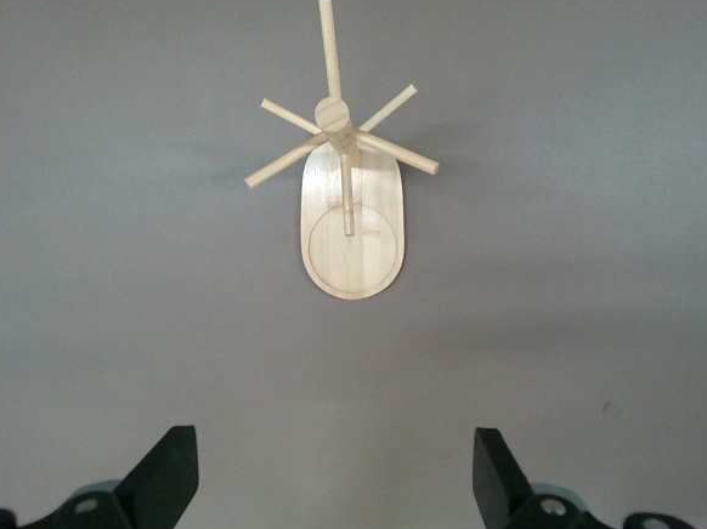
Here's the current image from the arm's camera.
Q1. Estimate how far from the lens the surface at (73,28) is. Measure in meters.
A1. 0.622 meters

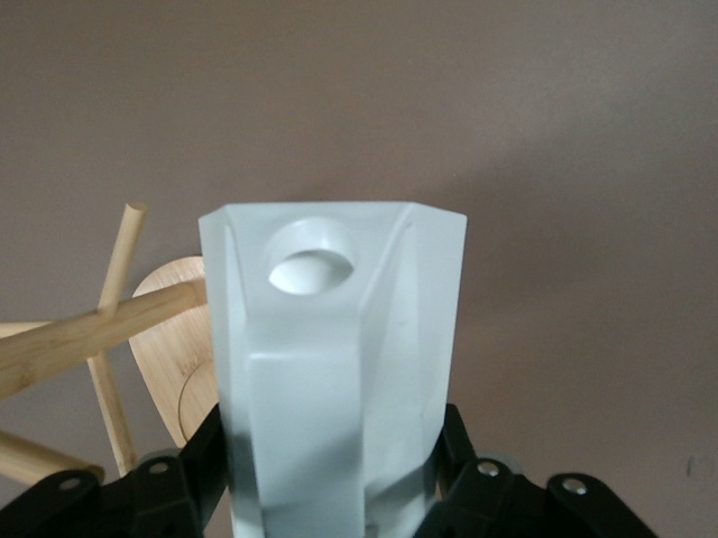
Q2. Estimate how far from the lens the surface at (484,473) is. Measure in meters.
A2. 0.109 meters

